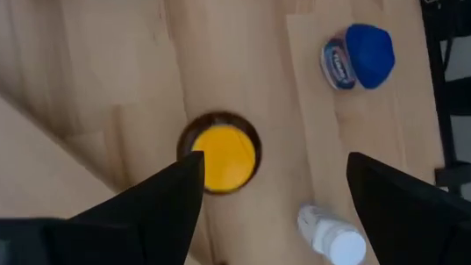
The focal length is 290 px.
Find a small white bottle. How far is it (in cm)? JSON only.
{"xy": [334, 238], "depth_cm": 28.2}
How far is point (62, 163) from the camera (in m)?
0.27
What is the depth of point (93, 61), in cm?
31.4
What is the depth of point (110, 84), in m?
0.32
